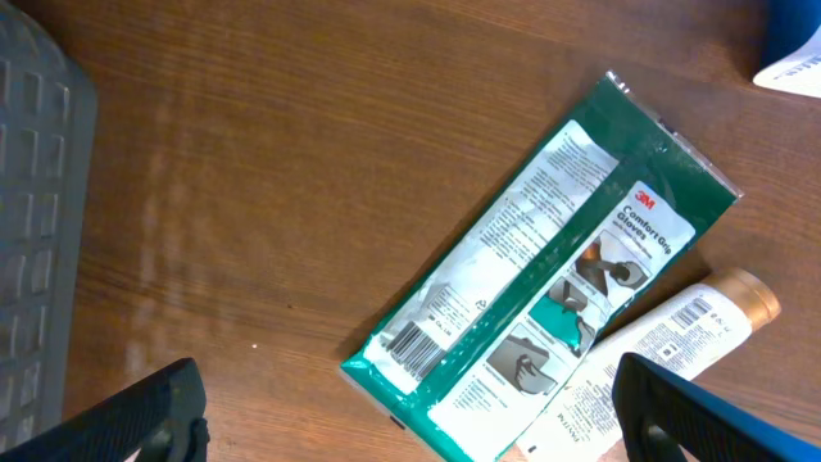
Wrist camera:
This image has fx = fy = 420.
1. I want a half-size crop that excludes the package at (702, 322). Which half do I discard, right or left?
right
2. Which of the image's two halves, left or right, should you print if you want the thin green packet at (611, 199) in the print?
right
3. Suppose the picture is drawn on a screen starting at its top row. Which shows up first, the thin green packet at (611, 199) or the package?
the thin green packet
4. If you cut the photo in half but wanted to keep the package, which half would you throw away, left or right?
left
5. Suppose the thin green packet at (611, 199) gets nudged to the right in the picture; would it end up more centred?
no
